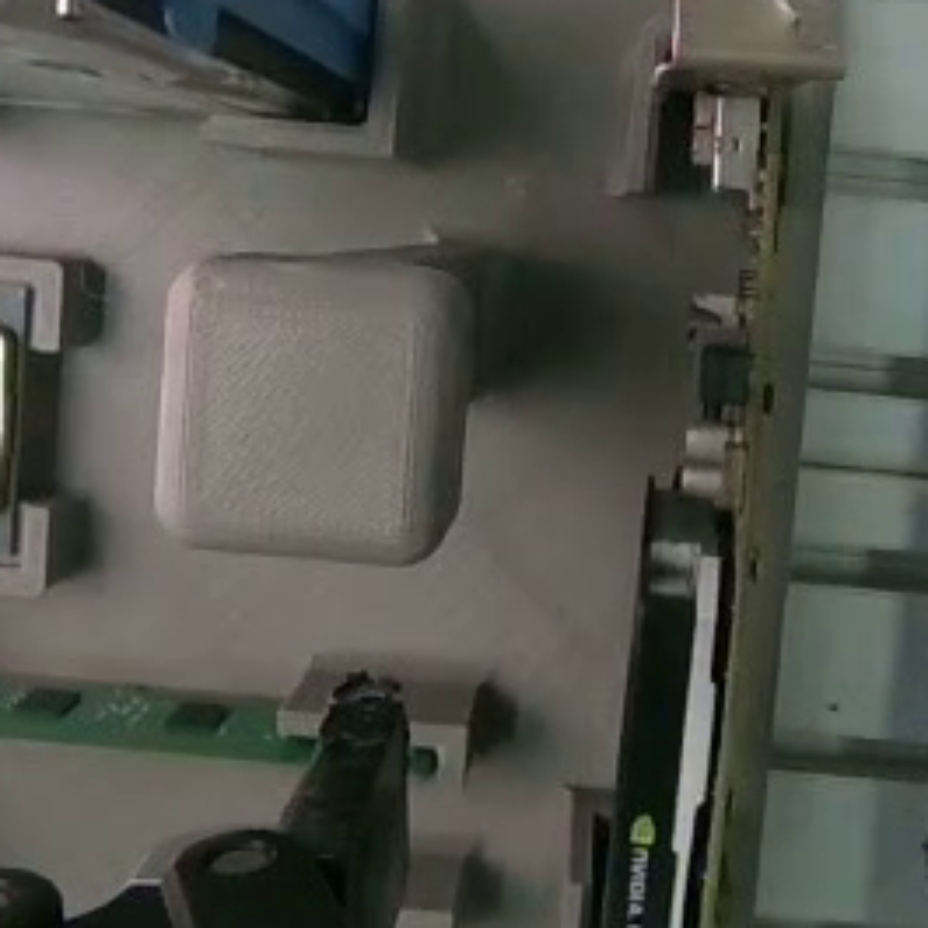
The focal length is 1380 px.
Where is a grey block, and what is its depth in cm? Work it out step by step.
Location: (313, 376)
Endpoints: (164, 396), (464, 413)
Apparent size = √((464 - 164)² + (413 - 396)²) = 300 px
Real size ≈ 2.9 cm
Depth = focal length × real size / apparent size = 1380 × 2.9 / 300 = 13.3 cm
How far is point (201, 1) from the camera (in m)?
0.150
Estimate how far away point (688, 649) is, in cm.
20.0
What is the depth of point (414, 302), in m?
0.133
